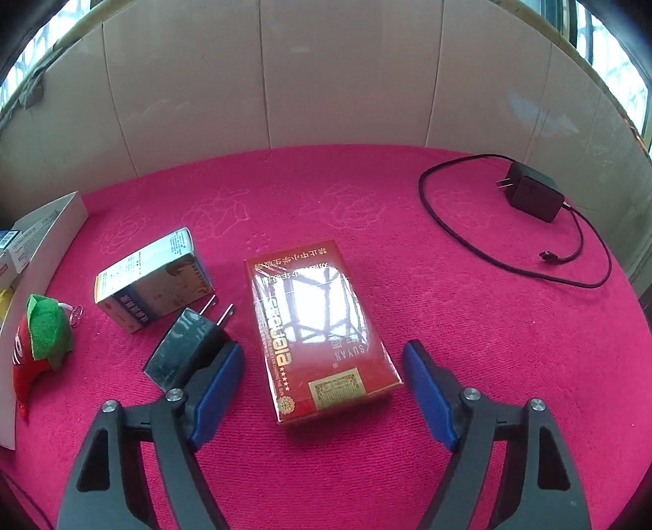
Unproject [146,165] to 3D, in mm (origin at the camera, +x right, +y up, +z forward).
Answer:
(-238, 149, 253)

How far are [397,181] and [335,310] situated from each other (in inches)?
6.54

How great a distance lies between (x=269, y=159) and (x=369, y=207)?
13.5cm

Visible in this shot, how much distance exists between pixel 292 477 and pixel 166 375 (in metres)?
0.072

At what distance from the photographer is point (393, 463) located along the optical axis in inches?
3.38

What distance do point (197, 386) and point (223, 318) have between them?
0.057m

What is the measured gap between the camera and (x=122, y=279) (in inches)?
4.12

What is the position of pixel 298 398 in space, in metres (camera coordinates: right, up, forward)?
(-0.009, -0.047, 0.088)

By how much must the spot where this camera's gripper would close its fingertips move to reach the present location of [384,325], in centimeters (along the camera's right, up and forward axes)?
(3.2, 1.0, 0.2)

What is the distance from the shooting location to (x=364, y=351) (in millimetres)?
99

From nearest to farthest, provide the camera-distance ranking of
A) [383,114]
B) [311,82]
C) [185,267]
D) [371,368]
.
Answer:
[371,368], [185,267], [311,82], [383,114]

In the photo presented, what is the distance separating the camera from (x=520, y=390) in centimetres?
9.9

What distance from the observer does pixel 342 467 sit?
8.7 centimetres

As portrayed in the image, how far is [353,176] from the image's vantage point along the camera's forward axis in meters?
0.225

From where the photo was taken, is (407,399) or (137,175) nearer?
(407,399)

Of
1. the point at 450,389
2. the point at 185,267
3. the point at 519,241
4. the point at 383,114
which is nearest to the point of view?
the point at 450,389

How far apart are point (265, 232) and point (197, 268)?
2.55 inches

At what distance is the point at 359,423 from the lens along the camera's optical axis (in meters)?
0.099

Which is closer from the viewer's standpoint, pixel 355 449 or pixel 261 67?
pixel 355 449

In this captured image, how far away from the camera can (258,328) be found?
0.348ft

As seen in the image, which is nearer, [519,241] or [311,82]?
[519,241]

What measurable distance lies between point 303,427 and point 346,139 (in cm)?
29.3

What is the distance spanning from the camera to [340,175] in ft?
0.740

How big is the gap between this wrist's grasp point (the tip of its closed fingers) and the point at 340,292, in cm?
3.2

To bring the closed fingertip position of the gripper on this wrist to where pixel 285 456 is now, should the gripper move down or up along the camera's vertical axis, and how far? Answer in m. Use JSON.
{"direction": "down", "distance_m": 0.044}

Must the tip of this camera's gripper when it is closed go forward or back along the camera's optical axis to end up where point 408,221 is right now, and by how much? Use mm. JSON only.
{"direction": "forward", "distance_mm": 55}

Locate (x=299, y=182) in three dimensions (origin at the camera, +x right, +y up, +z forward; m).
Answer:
(-0.022, 0.086, 0.219)
